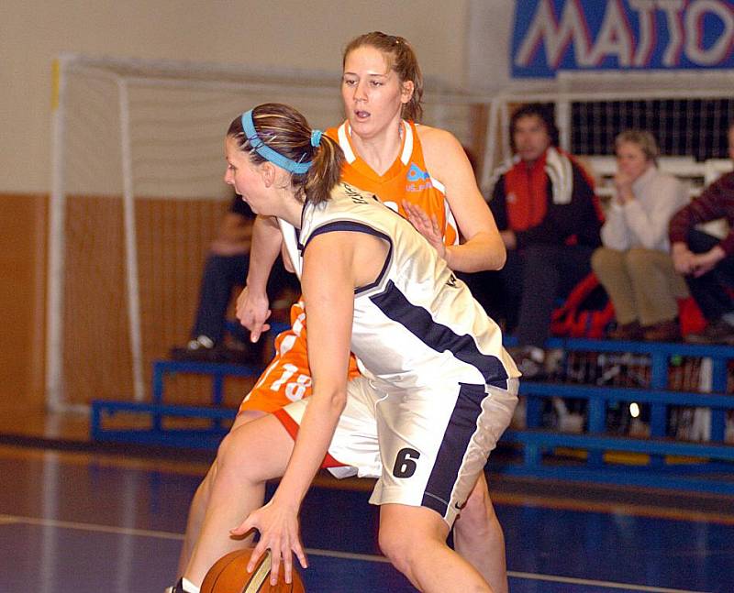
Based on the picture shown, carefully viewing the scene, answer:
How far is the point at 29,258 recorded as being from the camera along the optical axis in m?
17.6

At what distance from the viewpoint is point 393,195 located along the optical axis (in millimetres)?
6764

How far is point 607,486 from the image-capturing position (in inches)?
490

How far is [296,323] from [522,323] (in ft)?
19.8

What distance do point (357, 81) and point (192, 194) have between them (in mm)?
12233

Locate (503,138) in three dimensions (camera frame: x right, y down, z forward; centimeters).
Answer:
(100, -116, 1770)

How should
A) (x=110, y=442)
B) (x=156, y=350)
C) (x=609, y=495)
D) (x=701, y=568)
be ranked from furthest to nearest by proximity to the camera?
(x=156, y=350), (x=110, y=442), (x=609, y=495), (x=701, y=568)

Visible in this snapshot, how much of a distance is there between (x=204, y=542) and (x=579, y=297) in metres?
8.05

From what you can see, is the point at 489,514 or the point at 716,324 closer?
the point at 489,514

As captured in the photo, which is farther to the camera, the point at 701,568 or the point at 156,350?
the point at 156,350

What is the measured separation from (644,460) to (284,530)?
9487 mm

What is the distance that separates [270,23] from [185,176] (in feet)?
4.95

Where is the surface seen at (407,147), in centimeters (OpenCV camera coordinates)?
(11, -42, 678)

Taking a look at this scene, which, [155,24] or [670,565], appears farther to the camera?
[155,24]

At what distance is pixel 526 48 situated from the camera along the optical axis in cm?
1799

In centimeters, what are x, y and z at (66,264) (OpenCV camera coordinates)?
(-217, -23, 1749)

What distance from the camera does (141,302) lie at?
716 inches

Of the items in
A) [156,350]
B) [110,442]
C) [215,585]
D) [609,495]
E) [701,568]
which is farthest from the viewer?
[156,350]

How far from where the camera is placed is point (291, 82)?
18.4 m

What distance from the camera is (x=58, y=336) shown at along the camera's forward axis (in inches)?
679

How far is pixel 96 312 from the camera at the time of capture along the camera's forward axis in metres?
17.7

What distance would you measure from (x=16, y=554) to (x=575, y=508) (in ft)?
11.3

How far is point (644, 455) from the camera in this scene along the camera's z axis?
14.4 meters
